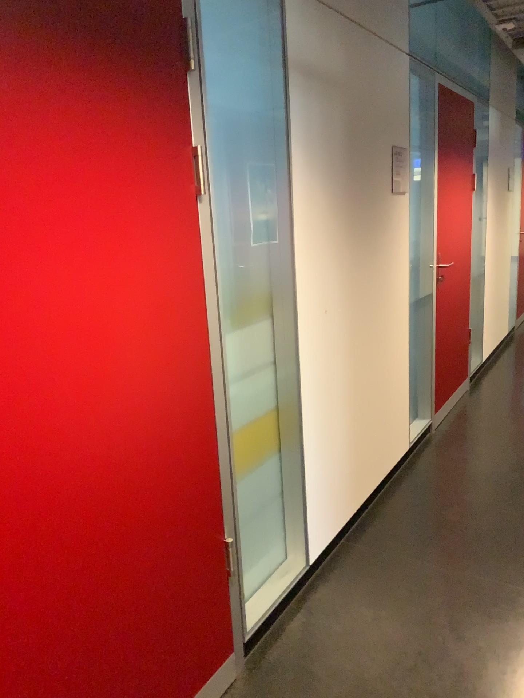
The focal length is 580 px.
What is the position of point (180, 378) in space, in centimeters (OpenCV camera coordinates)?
(-21, 10, 153)

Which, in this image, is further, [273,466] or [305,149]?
[273,466]

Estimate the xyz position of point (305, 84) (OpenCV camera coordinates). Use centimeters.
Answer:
(16, -89, 201)

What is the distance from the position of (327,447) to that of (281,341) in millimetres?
513

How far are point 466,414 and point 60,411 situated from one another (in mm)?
3377

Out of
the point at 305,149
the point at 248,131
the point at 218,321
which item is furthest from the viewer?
the point at 305,149

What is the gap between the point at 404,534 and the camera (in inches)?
102

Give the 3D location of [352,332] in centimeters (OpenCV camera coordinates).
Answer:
(39, -4, 250)

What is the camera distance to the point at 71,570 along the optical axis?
49.3 inches

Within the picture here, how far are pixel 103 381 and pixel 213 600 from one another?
84 centimetres

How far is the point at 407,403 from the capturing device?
127 inches

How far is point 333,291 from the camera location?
227cm

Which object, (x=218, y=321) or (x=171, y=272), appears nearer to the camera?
(x=171, y=272)

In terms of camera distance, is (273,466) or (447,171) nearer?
(273,466)

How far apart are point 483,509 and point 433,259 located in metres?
1.46

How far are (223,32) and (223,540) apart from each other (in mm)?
1532

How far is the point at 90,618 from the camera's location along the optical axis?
4.29ft

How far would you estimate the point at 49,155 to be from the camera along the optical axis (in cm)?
114

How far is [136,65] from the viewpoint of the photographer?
1316 millimetres

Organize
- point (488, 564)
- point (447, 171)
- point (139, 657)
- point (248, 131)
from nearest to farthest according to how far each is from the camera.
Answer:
point (139, 657)
point (248, 131)
point (488, 564)
point (447, 171)

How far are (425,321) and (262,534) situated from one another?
5.82 feet

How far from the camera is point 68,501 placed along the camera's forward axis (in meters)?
1.24

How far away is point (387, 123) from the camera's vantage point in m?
2.69
